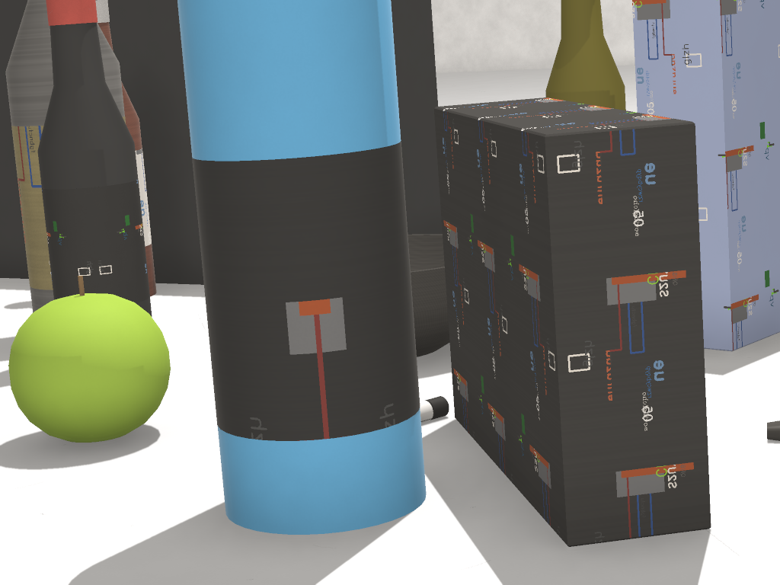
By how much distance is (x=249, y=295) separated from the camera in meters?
0.65

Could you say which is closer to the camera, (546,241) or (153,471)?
(546,241)

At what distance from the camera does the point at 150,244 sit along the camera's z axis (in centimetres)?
126.8

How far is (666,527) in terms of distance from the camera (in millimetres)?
630

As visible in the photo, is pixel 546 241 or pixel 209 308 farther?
pixel 209 308

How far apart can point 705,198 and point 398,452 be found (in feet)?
1.09

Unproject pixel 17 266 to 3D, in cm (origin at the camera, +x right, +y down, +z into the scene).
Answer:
(-32.5, -2.2, 140.7)

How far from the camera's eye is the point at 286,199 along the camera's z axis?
63.8cm

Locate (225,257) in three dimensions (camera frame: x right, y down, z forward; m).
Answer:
(-0.067, -0.014, 0.655)

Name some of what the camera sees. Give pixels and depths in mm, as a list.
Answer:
- bottle (89, 169): 984 mm

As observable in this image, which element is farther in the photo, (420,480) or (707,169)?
(707,169)

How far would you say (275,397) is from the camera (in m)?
0.66

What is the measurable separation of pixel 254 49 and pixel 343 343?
0.12 metres

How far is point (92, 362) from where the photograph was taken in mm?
797

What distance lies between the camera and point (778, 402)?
814mm

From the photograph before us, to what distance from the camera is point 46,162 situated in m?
0.99

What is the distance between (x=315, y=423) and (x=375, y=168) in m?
0.11

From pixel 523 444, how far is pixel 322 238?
12.6cm
